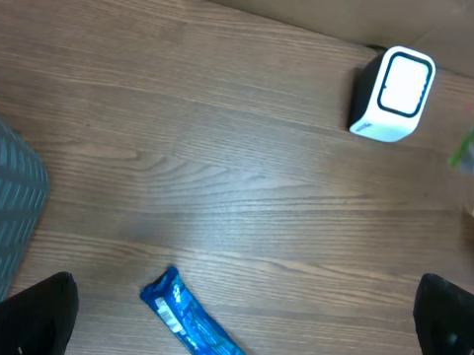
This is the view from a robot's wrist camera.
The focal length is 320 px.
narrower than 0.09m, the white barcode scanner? no
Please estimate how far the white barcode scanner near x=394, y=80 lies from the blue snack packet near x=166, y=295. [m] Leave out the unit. 0.43
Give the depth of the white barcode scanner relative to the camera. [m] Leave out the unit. 0.46
